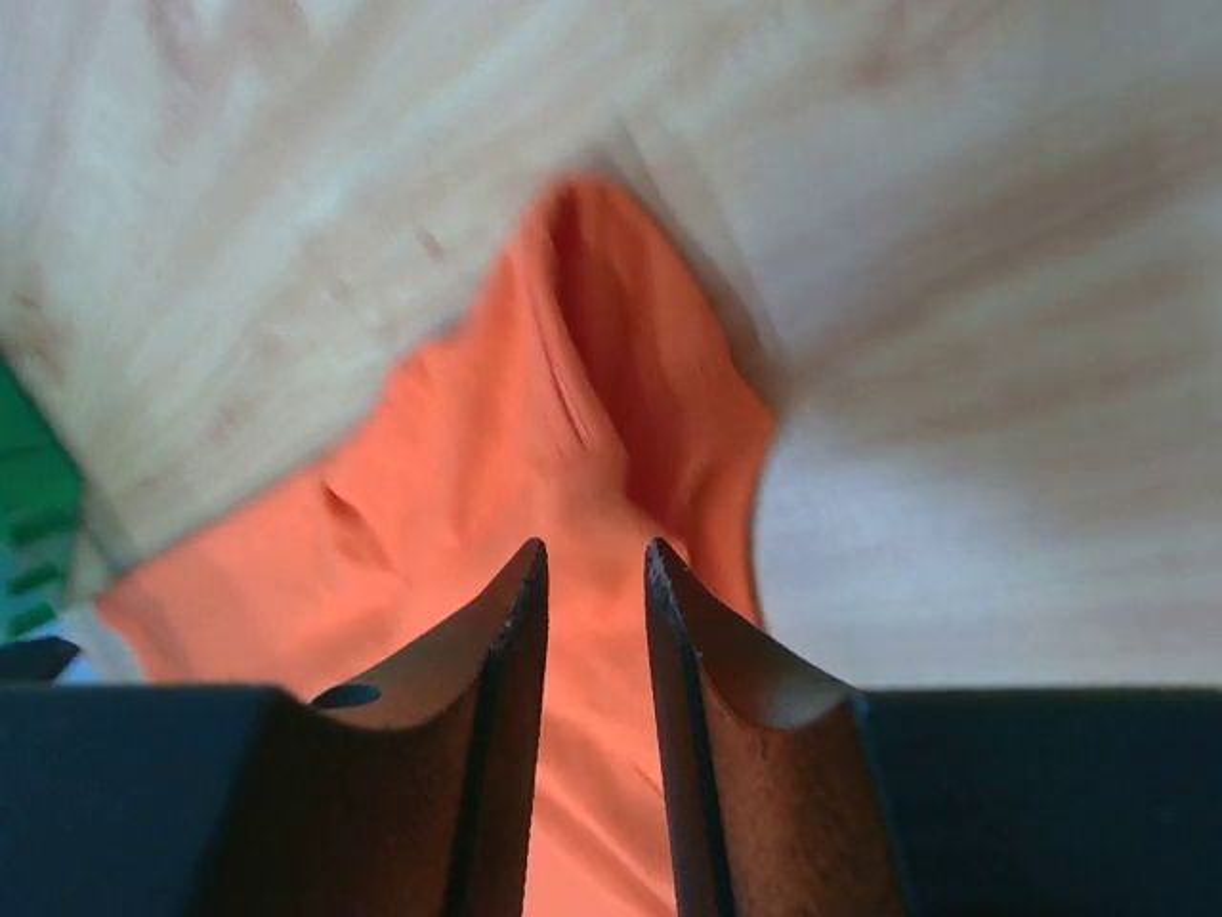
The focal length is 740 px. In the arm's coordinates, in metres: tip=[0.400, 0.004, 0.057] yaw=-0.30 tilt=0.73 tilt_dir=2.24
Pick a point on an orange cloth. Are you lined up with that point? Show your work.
Orange cloth: pixel (583, 419)
Where the gripper would land, going straight down: (690, 483)
Gap right in the image ≈ -0.026 m
Gap up in the image ≈ 0.012 m
Image right, in the arm's axes = (cos(yaw), sin(yaw)) = (cos(-0.30), sin(-0.30)) = (0.955, -0.296)
Image up, in the arm's axes = (-sin(yaw), cos(yaw)) = (0.296, 0.955)
Move = gap right · image right + gap up · image up = -0.026 · (0.955, -0.296) + 0.012 · (0.296, 0.955) = (-0.021, 0.019) m
New position = tip + move = (0.400, 0.004) + (-0.021, 0.019) = (0.379, 0.023) m
Length of the move = √((-0.021)² + 0.019²) = 0.028 m
Lined up (within 0.02 m)? 0.028 ≥ 0.02, so no
